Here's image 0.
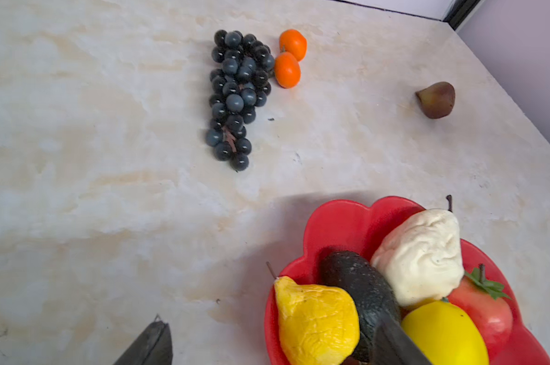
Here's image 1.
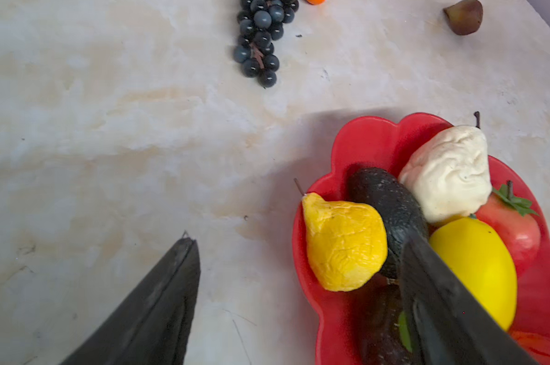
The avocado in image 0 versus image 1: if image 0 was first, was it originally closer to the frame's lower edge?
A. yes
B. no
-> A
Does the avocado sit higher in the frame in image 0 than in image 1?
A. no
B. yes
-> A
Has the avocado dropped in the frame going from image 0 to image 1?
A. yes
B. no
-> B
